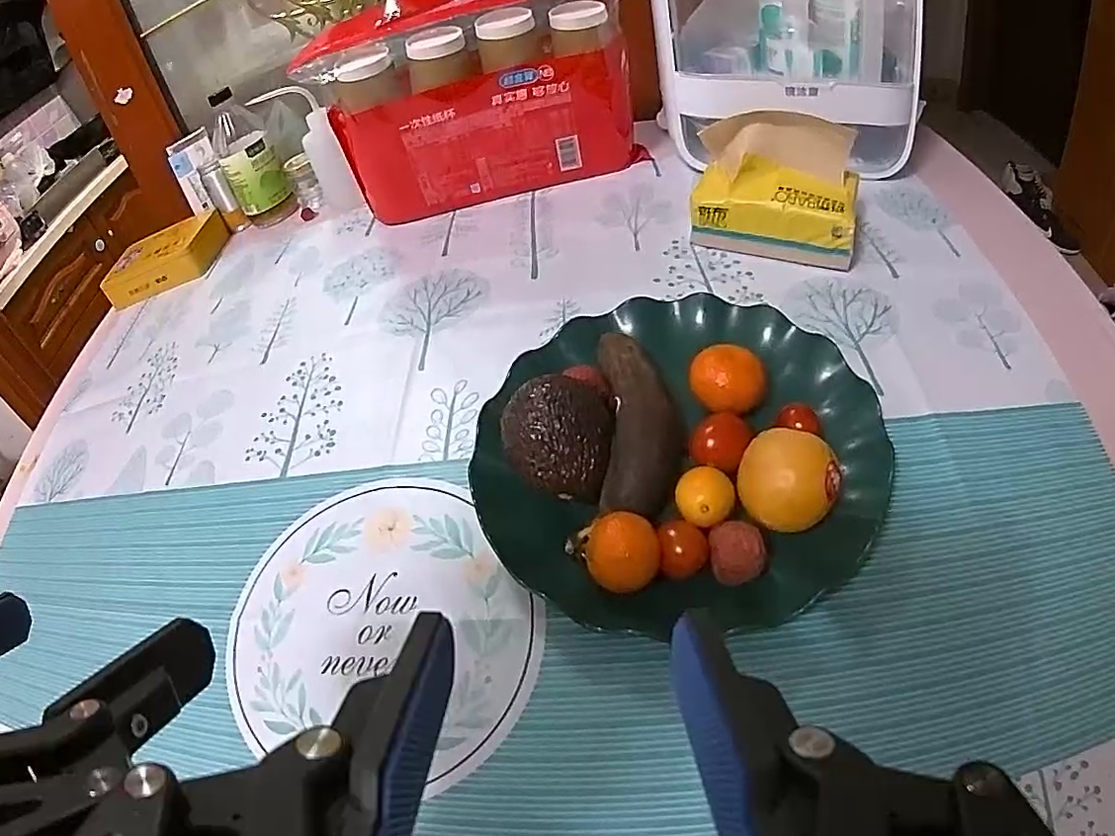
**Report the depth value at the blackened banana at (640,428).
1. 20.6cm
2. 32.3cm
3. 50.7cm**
2

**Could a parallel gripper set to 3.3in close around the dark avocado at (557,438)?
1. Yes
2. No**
1

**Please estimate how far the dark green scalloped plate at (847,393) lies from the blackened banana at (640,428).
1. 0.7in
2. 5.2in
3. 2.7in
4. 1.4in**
2

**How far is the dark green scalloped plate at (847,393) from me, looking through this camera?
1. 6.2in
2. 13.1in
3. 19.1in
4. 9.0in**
2

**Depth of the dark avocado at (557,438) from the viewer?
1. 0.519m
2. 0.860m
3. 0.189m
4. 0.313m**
4

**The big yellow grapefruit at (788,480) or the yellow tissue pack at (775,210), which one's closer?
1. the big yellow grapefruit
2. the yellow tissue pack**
1

